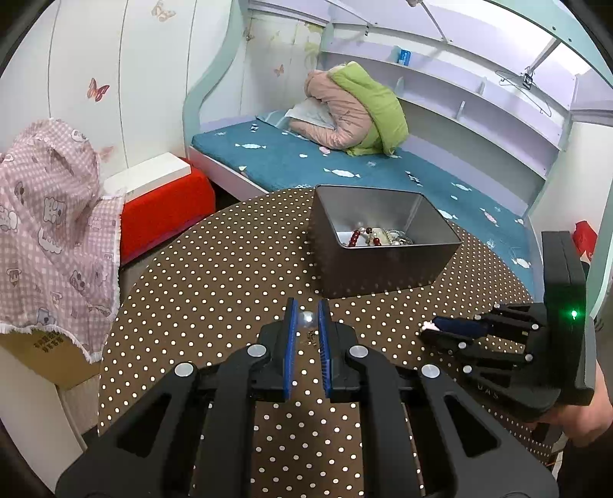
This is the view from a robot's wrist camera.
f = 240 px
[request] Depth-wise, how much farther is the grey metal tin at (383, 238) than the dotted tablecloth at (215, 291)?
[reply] 7.4 cm
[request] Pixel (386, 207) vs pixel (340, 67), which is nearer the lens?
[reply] pixel (386, 207)
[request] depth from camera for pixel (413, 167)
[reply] 130.6 cm
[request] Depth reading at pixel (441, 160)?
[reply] 138.4 cm
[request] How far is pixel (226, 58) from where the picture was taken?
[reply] 99.6 cm
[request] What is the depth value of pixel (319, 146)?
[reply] 126.8 cm
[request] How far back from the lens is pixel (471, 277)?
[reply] 26.9 cm
